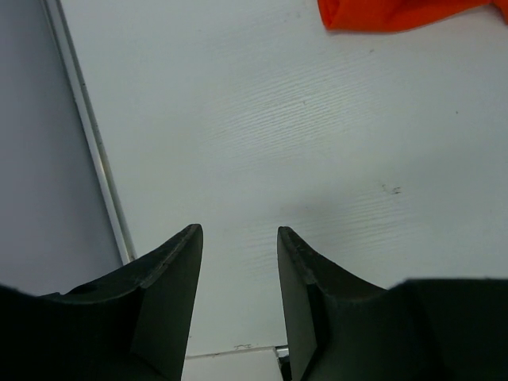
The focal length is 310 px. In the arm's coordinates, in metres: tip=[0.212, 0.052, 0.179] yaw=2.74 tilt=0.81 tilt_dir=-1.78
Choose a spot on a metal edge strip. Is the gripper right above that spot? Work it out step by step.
Metal edge strip: pixel (64, 48)
Spot straight below the gripper: (277, 197)
Offset right in the image: about -0.241 m
Offset up in the image: about 0.164 m
Image right, in the arm's axes = (cos(yaw), sin(yaw)) = (cos(2.74), sin(2.74)) = (-0.920, 0.391)
Image up, in the arm's axes = (-sin(yaw), cos(yaw)) = (-0.391, -0.920)
Move = offset right * image right + offset up * image up = -0.241 * (-0.920, 0.391) + 0.164 * (-0.391, -0.920) = (0.158, -0.245) m
New position = tip + move = (0.212, 0.052) + (0.158, -0.245) = (0.370, -0.193) m
Distance to move = sqrt(0.158^2 + (-0.245)^2) = 0.292 m
Lined up (within 0.02 m)? 0.292 >= 0.02, so no
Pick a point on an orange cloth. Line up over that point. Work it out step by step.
Orange cloth: pixel (352, 15)
Spot straight below the gripper: (277, 197)
Offset right in the image: about 0.064 m
Offset up in the image: about 0.160 m
Image right, in the arm's axes = (cos(yaw), sin(yaw)) = (cos(2.74), sin(2.74)) = (-0.920, 0.391)
Image up, in the arm's axes = (-sin(yaw), cos(yaw)) = (-0.391, -0.920)
Move = offset right * image right + offset up * image up = 0.064 * (-0.920, 0.391) + 0.160 * (-0.391, -0.920) = (-0.121, -0.122) m
New position = tip + move = (0.212, 0.052) + (-0.121, -0.122) = (0.091, -0.070) m
Distance to move = sqrt((-0.121)^2 + (-0.122)^2) = 0.172 m
Already lined up (within 0.02 m)? 0.172 >= 0.02, so no
